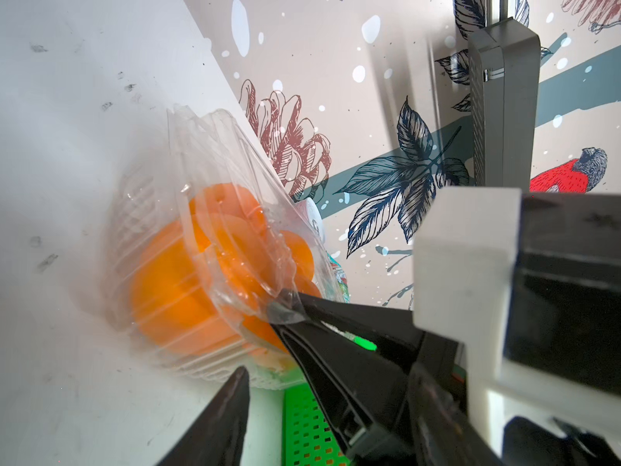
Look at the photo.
Operator: What is the direct line distance between pixel (465, 353) and pixel (116, 360)?
A. 385 millimeters B. 177 millimeters C. 81 millimeters
Robot: B.
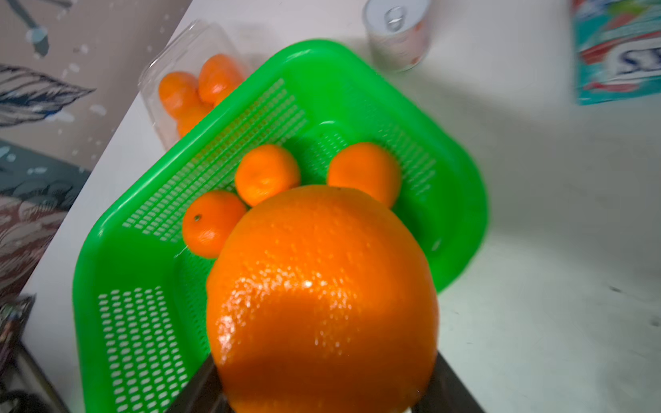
Operator: What is the direct line distance between pixel (384, 346) and pixel (550, 366)?
A. 155 millimeters B. 251 millimeters C. 404 millimeters D. 652 millimeters
Robot: B.
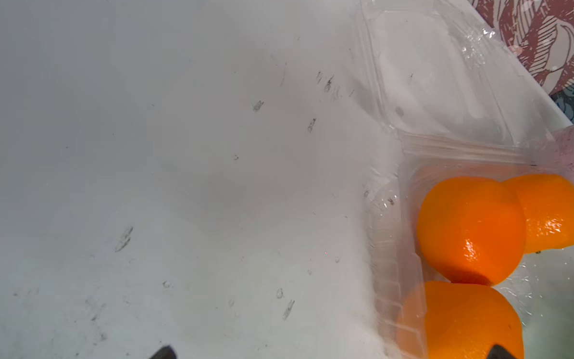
Operator: What is the direct line distance between pixel (462, 289) and pixel (353, 287)?
A. 71 millimeters B. 149 millimeters C. 34 millimeters
Robot: A.
